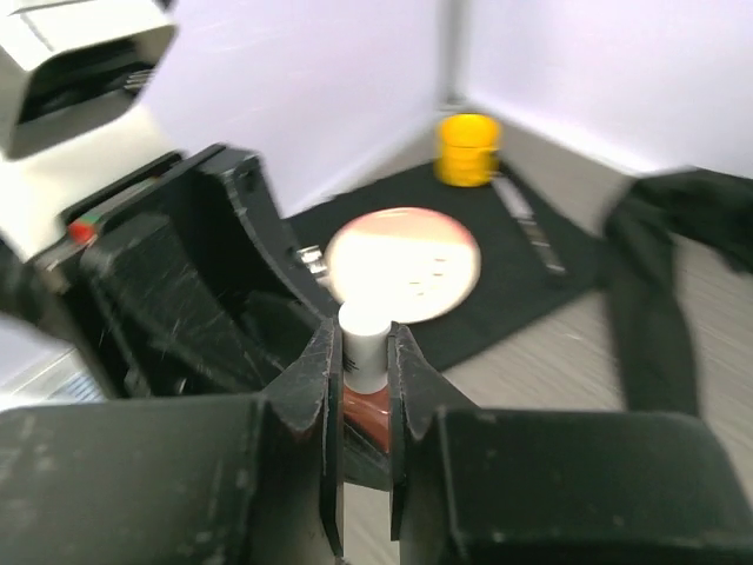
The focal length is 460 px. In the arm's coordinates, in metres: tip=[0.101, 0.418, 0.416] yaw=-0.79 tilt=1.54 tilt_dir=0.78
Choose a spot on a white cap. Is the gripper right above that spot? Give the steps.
White cap: at (365, 323)
Where the gripper would land: (369, 337)
Offset right in the picture ≈ 0.001 m
Offset up in the picture ≈ -0.007 m (measured parallel to the ground, though from here the point appears above the landing spot)
Picture right, in the arm's axes = (cos(yaw), sin(yaw)) = (cos(-0.79), sin(-0.79)) = (0.704, -0.710)
Picture up, in the arm's axes = (-sin(yaw), cos(yaw)) = (0.710, 0.704)
Move = offset right × picture right + offset up × picture up = 0.001 × (0.704, -0.710) + (-0.007) × (0.710, 0.704) = (-0.004, -0.006) m
Goal = tip + move = (0.101, 0.418) + (-0.004, -0.006) = (0.097, 0.412) m
Distance to move = √((-0.004)² + (-0.006)²) = 0.007 m
Lined up (within 0.02 m)? 0.007 < 0.02, so yes
